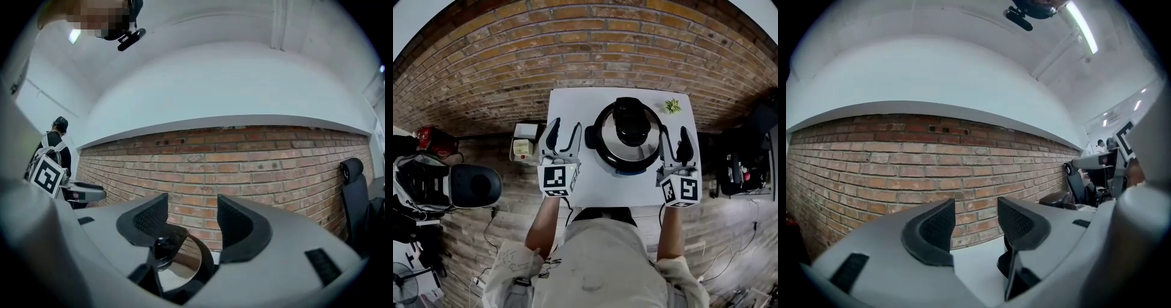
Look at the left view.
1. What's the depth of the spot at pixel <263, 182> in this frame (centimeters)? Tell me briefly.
That's 37.7 centimetres.
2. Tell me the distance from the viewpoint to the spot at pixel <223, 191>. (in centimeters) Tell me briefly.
Somewhere near 41.7 centimetres.
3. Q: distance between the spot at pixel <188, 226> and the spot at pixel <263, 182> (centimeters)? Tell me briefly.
The distance is about 44.0 centimetres.
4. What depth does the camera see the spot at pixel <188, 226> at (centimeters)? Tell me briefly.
I'd estimate 38.9 centimetres.
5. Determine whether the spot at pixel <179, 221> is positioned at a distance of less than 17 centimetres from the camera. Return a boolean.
false
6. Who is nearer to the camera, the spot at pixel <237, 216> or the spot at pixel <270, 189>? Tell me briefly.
The spot at pixel <237, 216>, I think.
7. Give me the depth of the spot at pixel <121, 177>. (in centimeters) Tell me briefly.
The depth is 62.0 centimetres.
